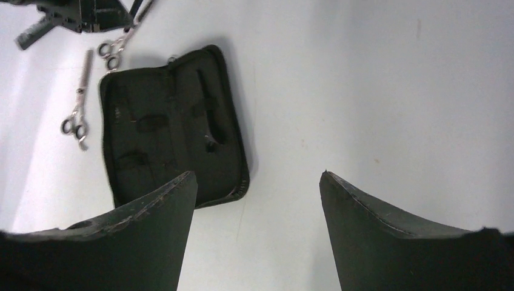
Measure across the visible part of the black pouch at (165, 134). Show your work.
Real span ≈ 18.4 cm
Opposite edges: (103, 148), (236, 119)
Span in the image = √((236 − 103)² + (148 − 119)²) = 136 px
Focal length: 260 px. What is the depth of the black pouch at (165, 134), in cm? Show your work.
Distance from the camera = focal length × real span ÷ span in the image = 260 × 18.4 ÷ 136 = 35.2 cm
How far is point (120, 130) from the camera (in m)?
0.358
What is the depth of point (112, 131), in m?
0.355
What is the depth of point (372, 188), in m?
0.306
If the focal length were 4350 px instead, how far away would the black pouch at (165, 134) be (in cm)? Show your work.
Distance from the camera = focal length × real span ÷ span in the image = 4350 × 18.4 ÷ 136 = 588.5 cm
